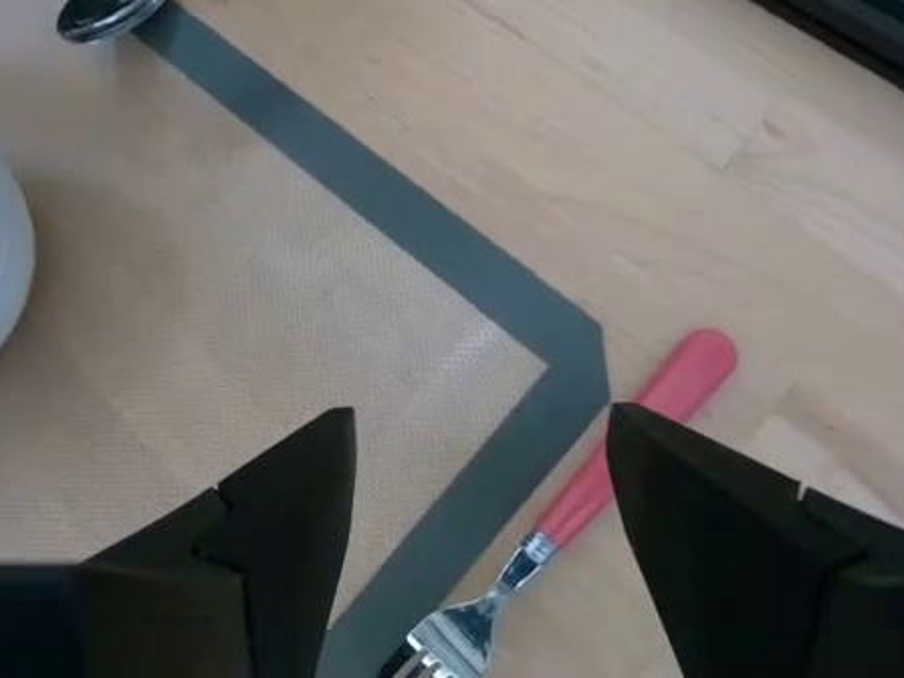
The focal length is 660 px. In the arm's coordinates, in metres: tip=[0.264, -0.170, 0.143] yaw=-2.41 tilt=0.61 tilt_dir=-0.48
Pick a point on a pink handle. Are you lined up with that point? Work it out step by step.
Pink handle: at (699, 366)
Where the gripper would land if lowered straight down: (536, 446)
Gap right in the image: about 0.059 m
Gap up in the image: about 0.029 m
Image right, in the arm's axes = (cos(yaw), sin(yaw)) = (cos(-2.41), sin(-2.41)) = (-0.744, -0.668)
Image up, in the arm's axes = (-sin(yaw), cos(yaw)) = (0.668, -0.744)
Move = gap right * image right + gap up * image up = 0.059 * (-0.744, -0.668) + 0.029 * (0.668, -0.744) = (-0.025, -0.061) m
New position = tip + move = (0.264, -0.170) + (-0.025, -0.061) = (0.239, -0.231) m
Length of the move = sqrt((-0.025)^2 + (-0.061)^2) = 0.066 m
Lined up (within 0.02 m)? 0.066 >= 0.02, so no
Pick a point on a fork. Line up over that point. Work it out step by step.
Fork: at (450, 648)
Where the gripper would land if lowered straight down: (536, 446)
Gap right in the image: about -0.032 m
Gap up in the image: about -0.070 m
Image right, in the arm's axes = (cos(yaw), sin(yaw)) = (cos(-2.41), sin(-2.41)) = (-0.744, -0.668)
Image up, in the arm's axes = (-sin(yaw), cos(yaw)) = (0.668, -0.744)
Move = gap right * image right + gap up * image up = -0.032 * (-0.744, -0.668) + (-0.070) * (0.668, -0.744) = (-0.023, 0.073) m
New position = tip + move = (0.264, -0.170) + (-0.023, 0.073) = (0.241, -0.097) m
Length of the move = sqrt((-0.023)^2 + 0.073^2) = 0.077 m
Already lined up (within 0.02 m)? 0.077 >= 0.02, so no
